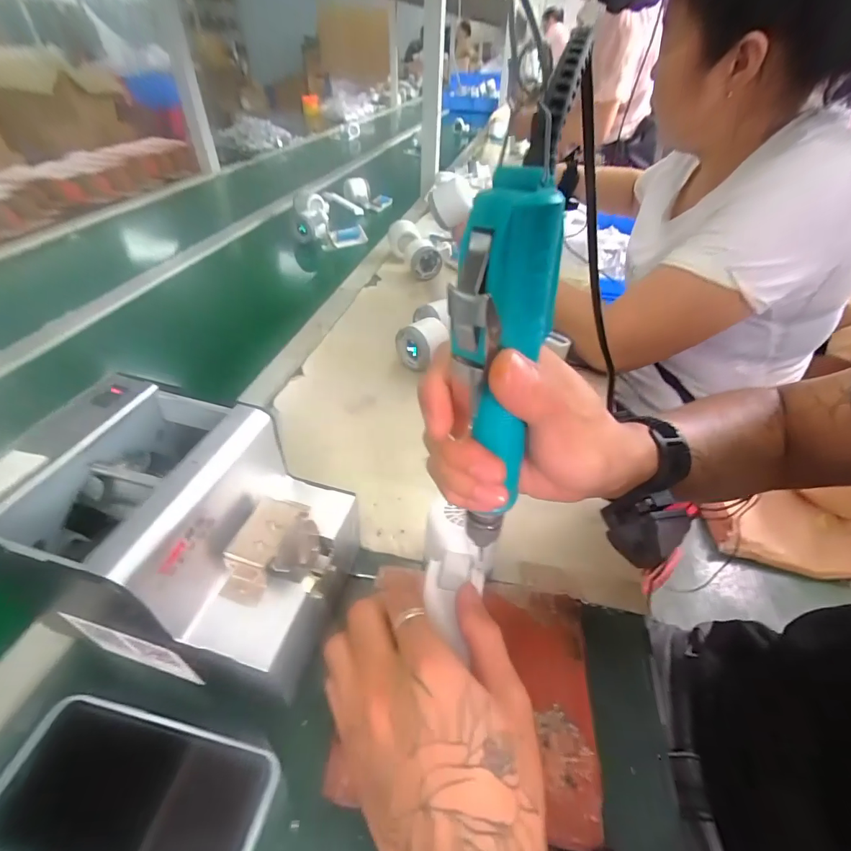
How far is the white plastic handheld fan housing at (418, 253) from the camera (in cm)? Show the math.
Edges: (390, 225), (438, 274)
True size ≈ 12.9 cm
Size in the image = √((438 − 390)² + (274 − 225)²) = 69 px
Focal length ≈ 410 px
Depth = focal length × true size / size in the image = 410 × 12.9 / 69 = 76.7 cm
